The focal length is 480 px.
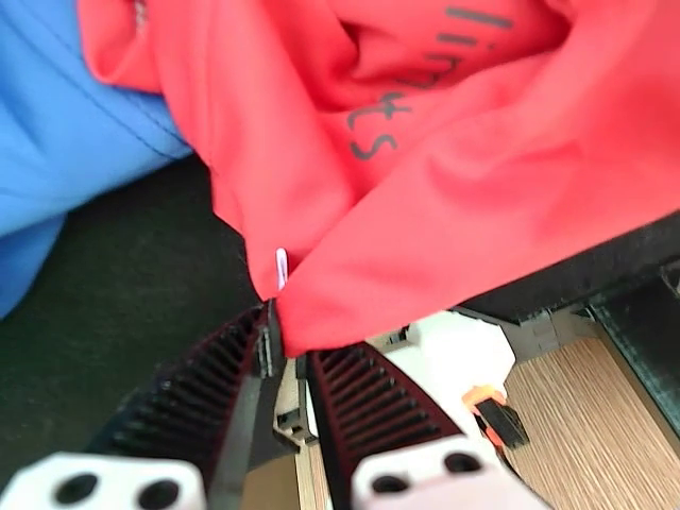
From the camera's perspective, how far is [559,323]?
0.215 meters

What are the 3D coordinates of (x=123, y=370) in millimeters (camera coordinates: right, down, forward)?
(-86, 52, 205)

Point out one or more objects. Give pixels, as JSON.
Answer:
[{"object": "wood-look floor", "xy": [595, 425]}, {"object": "red shirt", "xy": [446, 180]}]

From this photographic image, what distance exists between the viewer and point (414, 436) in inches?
3.45

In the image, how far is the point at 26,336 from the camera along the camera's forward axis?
0.621ft

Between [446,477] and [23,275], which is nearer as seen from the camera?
[446,477]

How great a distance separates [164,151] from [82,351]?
0.351 feet

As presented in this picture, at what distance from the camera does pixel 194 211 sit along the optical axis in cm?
16.3

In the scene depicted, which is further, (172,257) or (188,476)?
(172,257)

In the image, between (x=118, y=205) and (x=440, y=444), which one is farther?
(x=118, y=205)

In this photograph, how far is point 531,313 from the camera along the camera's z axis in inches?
8.26

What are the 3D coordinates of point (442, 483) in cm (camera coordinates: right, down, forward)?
(1.7, 3.5, 7.3)

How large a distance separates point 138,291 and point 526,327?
0.536 ft

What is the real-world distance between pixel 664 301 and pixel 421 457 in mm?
181

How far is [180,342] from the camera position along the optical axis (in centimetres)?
19.9

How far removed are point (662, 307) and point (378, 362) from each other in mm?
166

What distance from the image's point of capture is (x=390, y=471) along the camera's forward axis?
7.5cm

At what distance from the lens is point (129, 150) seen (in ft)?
0.436
